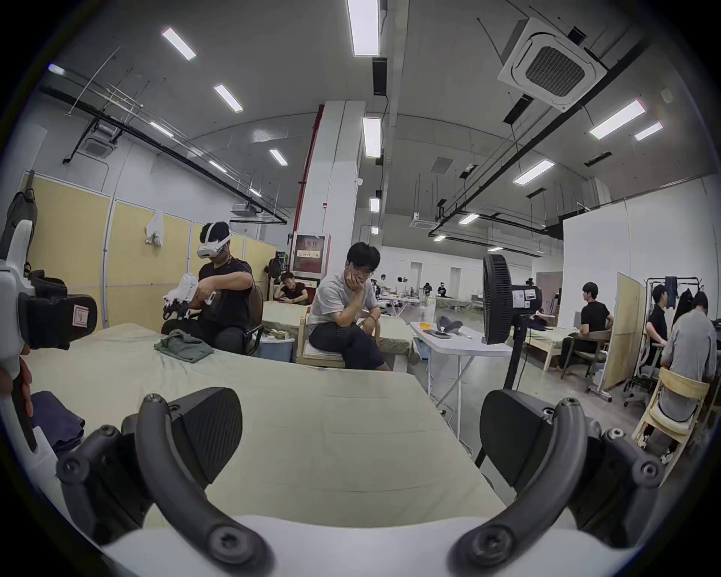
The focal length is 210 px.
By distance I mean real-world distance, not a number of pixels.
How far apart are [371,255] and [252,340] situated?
1043 mm

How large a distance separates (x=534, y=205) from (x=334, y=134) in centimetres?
835.7

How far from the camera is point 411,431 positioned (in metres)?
0.580

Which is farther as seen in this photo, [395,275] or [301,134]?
[395,275]

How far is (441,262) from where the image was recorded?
8.980 m

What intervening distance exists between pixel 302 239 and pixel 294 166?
195.95 inches

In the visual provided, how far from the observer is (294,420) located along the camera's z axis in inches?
22.70

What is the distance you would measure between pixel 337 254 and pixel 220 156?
21.218ft

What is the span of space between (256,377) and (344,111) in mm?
5560

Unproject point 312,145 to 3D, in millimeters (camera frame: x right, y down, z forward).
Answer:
(-1135, -3376, 4198)

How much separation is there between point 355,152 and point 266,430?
4.819m

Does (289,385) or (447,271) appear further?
(447,271)

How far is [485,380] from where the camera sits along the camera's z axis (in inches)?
88.81

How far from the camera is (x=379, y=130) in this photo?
287.0cm

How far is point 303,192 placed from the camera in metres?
4.186

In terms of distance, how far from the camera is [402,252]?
30.155 ft

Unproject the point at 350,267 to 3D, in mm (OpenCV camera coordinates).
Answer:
(-60, -136, 1315)

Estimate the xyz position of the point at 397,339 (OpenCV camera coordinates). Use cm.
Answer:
(32.3, 43.8, 180.0)

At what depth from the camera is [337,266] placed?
412.4 cm

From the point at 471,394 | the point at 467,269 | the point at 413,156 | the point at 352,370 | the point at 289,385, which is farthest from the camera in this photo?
the point at 467,269

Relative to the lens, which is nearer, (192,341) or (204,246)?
(192,341)

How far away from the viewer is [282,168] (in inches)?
278.18

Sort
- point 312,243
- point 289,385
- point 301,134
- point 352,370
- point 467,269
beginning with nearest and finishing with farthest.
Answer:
point 289,385, point 352,370, point 312,243, point 301,134, point 467,269
